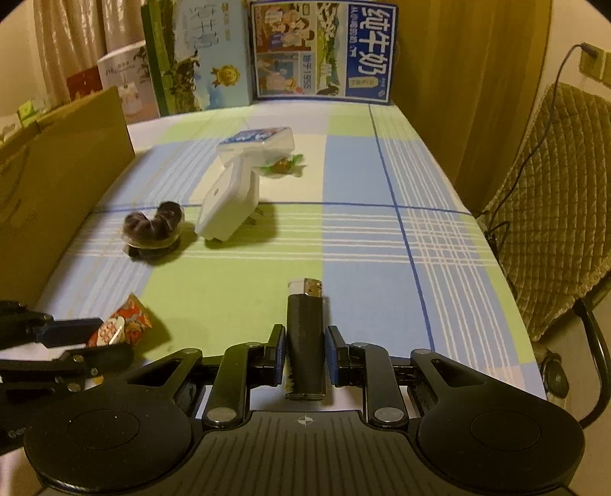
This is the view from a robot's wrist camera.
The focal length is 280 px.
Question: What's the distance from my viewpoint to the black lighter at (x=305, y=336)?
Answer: 0.147 m

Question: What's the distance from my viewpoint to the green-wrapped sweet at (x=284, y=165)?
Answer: 0.315 m

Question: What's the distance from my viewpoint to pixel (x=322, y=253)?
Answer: 0.239 m

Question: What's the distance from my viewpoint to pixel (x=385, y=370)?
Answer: 0.077 m

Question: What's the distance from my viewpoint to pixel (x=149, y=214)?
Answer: 0.283 m

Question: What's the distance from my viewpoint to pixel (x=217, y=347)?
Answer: 0.182 m

